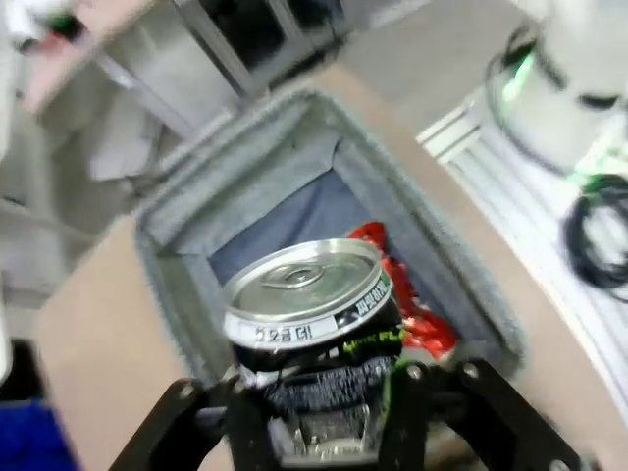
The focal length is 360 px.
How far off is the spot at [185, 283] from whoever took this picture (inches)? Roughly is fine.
13 in.

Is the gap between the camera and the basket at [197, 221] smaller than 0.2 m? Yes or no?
No.

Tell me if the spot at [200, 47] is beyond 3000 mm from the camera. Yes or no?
No.

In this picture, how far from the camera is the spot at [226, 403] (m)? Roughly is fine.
0.10 m.

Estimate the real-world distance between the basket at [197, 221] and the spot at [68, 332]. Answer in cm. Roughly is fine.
28 cm.

